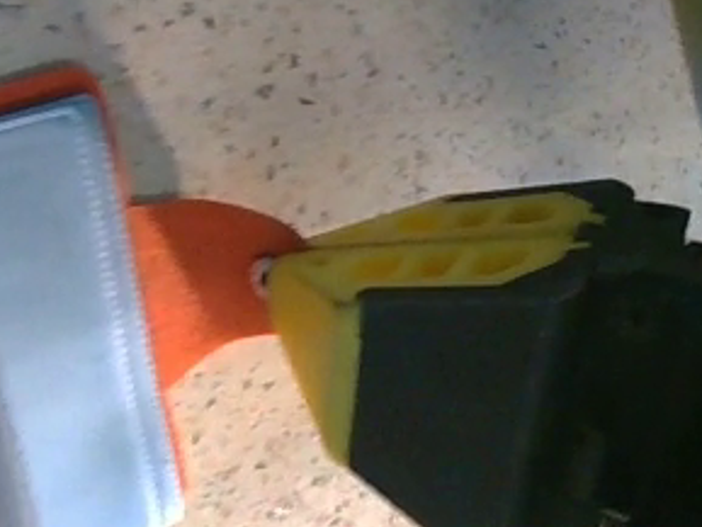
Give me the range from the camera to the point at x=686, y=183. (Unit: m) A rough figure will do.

Depth: 0.34 meters.

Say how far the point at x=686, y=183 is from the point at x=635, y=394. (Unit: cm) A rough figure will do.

It's about 21 centimeters.

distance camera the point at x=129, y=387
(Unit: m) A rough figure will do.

Looks like 0.20 meters.

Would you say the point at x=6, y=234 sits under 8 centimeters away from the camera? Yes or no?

no

